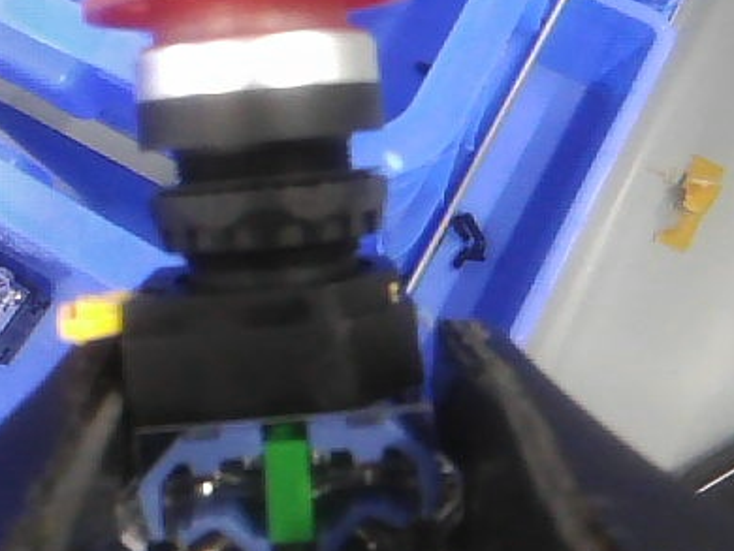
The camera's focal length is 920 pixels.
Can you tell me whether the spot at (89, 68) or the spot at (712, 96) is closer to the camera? spot at (89, 68)
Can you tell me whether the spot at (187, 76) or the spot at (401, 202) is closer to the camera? spot at (187, 76)
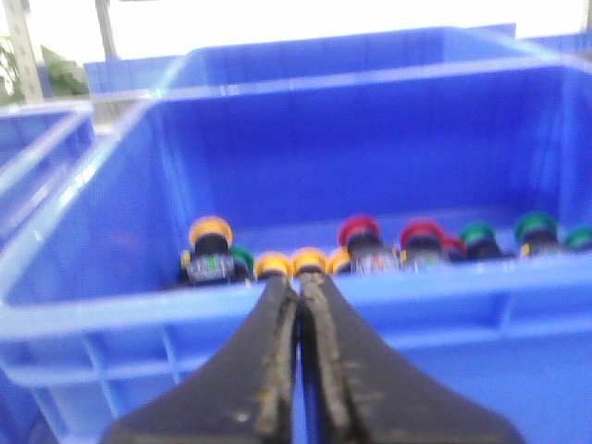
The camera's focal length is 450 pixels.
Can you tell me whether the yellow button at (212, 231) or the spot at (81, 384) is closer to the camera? spot at (81, 384)
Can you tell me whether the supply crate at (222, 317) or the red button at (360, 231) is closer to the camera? supply crate
